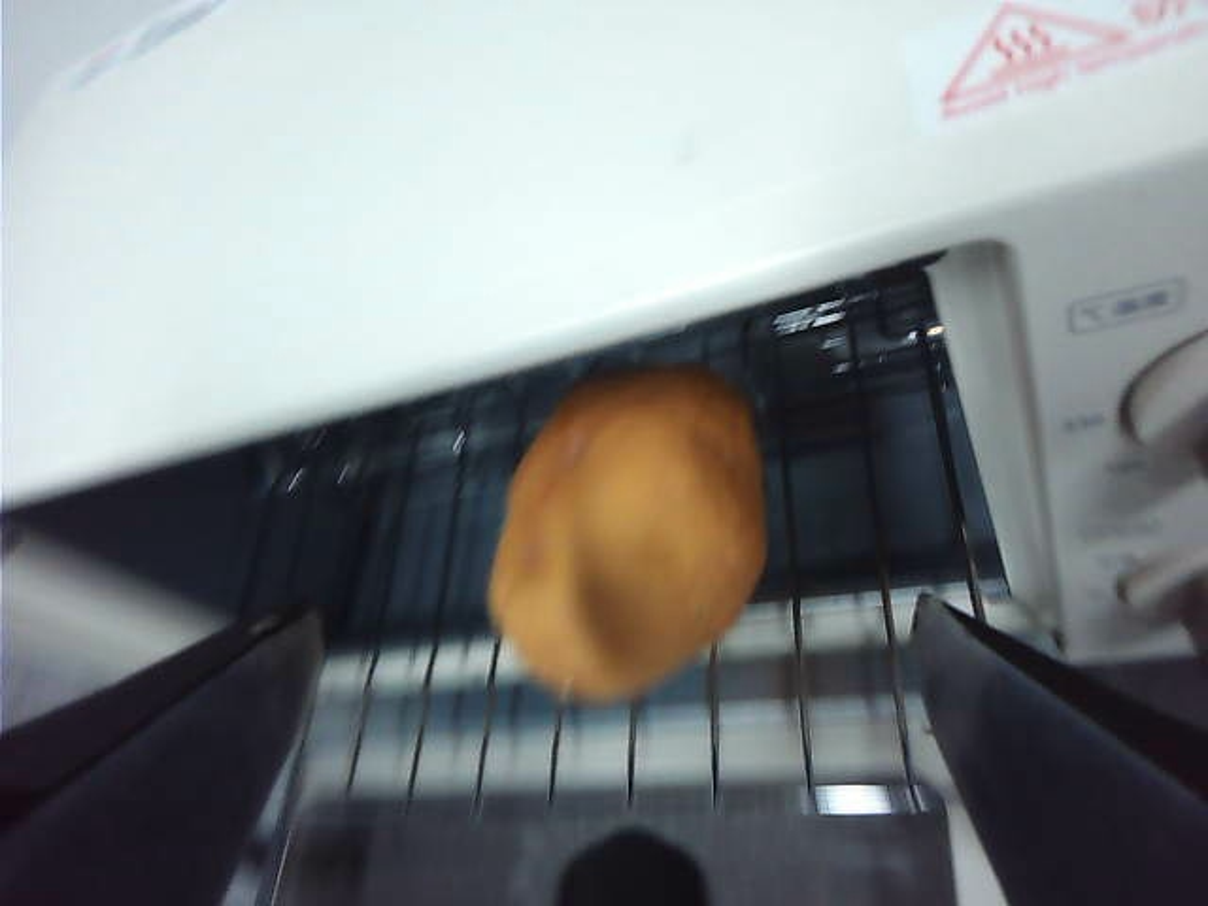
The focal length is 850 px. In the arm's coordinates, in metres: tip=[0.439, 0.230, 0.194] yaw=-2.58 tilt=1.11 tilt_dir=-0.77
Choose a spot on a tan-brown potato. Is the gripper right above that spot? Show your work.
Tan-brown potato: at (631, 552)
Spot straight below the gripper: (857, 872)
Error right in the picture ≈ -0.013 m
Error up in the picture ≈ 0.035 m
Picture right, in the arm's axes = (cos(yaw), sin(yaw)) = (cos(-2.58), sin(-2.58)) = (-0.846, -0.533)
Picture up, in the arm's axes = (-sin(yaw), cos(yaw)) = (0.533, -0.846)
Move = error right * picture right + error up * picture up = -0.013 * (-0.846, -0.533) + 0.035 * (0.533, -0.846) = (0.030, -0.023) m
Target = tip + move = (0.439, 0.230) + (0.030, -0.023) = (0.469, 0.207) m
Distance to move = sqrt(0.030^2 + (-0.023)^2) = 0.038 m
Lined up (within 0.02 m)? 0.038 >= 0.02, so no
